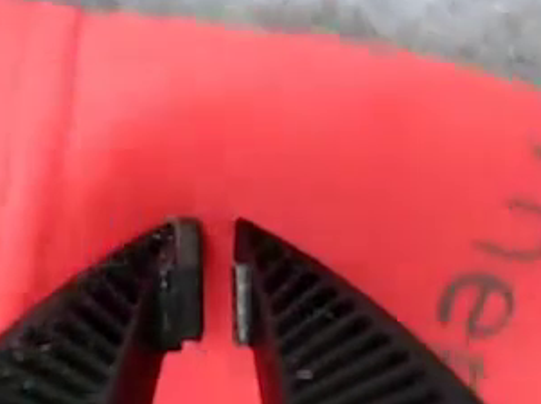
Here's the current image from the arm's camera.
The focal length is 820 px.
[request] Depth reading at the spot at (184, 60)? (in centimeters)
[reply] 11
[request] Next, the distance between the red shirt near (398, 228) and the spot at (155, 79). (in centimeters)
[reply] 4
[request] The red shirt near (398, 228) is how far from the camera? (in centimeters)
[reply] 13
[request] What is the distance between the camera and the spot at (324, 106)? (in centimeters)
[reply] 12
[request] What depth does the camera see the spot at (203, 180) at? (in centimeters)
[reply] 12
